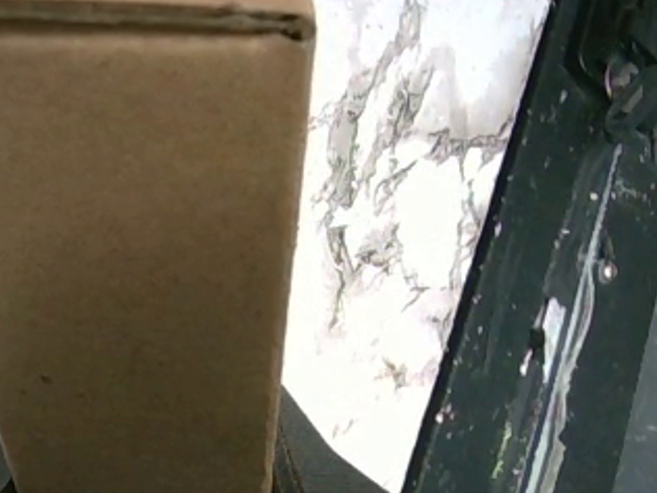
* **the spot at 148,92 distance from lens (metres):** 0.054
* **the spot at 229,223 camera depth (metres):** 0.062
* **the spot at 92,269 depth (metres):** 0.063
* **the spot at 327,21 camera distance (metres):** 0.339
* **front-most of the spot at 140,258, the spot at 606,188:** spot at 140,258
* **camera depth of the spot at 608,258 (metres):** 0.436
